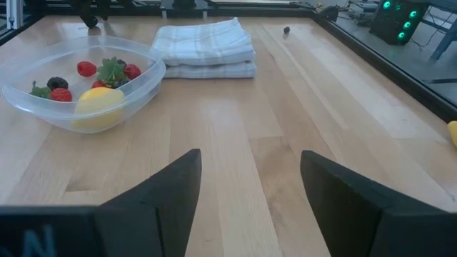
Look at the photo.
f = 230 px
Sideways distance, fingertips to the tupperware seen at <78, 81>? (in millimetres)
235 left
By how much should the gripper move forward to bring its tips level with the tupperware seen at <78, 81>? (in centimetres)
25.3
